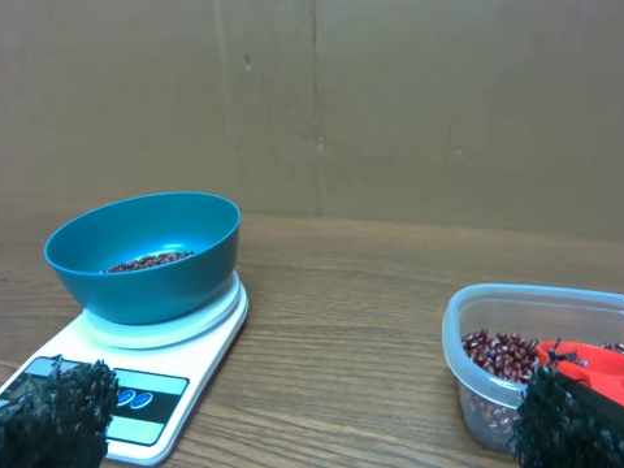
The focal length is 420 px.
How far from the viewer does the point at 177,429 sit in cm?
29.4

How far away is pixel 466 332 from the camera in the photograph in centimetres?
32.7

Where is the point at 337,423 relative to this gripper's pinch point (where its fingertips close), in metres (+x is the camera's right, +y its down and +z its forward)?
(0.016, 0.104, 0.214)

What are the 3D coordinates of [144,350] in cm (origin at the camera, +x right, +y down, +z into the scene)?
(-13.8, 9.6, 35.2)

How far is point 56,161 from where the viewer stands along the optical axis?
752 millimetres

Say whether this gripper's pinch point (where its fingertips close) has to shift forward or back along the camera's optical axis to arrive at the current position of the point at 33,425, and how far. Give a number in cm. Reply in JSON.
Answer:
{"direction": "back", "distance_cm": 2.3}

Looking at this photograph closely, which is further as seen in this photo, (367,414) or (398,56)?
(398,56)

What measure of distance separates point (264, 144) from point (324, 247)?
187 millimetres

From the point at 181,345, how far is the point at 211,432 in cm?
8.1

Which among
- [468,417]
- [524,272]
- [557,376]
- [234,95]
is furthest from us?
[234,95]

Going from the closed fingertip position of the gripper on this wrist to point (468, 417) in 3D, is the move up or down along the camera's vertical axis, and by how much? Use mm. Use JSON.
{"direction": "down", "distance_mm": 90}

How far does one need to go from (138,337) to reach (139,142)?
434 millimetres

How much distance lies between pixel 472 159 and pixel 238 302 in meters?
0.36

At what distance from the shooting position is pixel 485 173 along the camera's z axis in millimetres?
560

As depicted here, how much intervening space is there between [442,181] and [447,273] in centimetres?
15.2

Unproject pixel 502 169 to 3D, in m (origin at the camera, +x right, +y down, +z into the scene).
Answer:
(0.253, -0.085, 0.552)

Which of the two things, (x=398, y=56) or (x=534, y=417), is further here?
(x=398, y=56)

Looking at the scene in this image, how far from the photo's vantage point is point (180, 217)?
462mm

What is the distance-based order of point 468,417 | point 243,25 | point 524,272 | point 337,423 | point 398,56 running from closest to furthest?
point 468,417
point 337,423
point 524,272
point 398,56
point 243,25

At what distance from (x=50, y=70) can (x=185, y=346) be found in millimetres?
572

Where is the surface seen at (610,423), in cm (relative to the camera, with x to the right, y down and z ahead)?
(5.0, 3.2, 6.9)

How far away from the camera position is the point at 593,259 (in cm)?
50.3

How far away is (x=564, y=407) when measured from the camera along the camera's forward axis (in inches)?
3.21

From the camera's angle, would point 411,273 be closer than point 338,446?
No

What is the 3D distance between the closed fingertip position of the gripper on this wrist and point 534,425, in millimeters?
49

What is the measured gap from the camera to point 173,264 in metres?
0.32

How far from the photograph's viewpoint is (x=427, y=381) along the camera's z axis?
339mm
